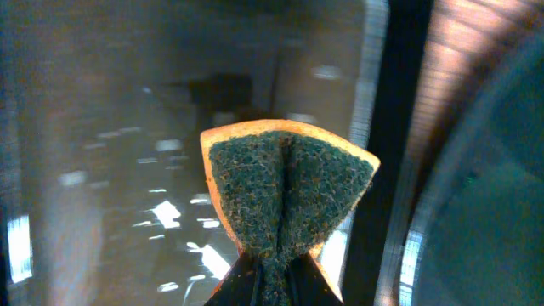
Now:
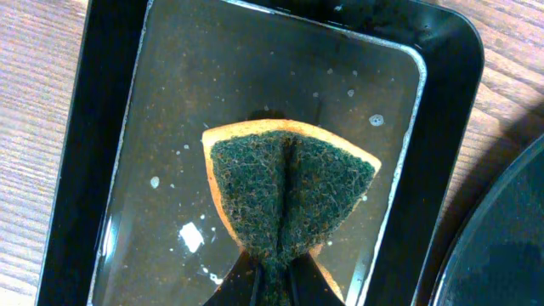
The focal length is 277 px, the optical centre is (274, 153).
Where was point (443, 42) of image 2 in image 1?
out of view
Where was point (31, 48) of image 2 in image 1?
out of view
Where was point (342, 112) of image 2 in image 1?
[288, 66]
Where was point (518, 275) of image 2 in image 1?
[484, 212]
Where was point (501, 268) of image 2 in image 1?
[469, 208]
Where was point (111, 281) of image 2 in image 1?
out of view
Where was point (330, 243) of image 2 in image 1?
hidden
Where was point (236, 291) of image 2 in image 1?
on the gripper
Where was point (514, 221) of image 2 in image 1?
[480, 160]
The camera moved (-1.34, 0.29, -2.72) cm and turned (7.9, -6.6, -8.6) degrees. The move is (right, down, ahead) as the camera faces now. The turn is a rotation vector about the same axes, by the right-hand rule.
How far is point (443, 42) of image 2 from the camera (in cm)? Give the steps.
Same point in image 1: out of view, so can't triangulate
Estimated depth: about 14.8 cm
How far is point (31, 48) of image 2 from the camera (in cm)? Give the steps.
Same point in image 1: out of view, so can't triangulate
Estimated depth: about 16.0 cm
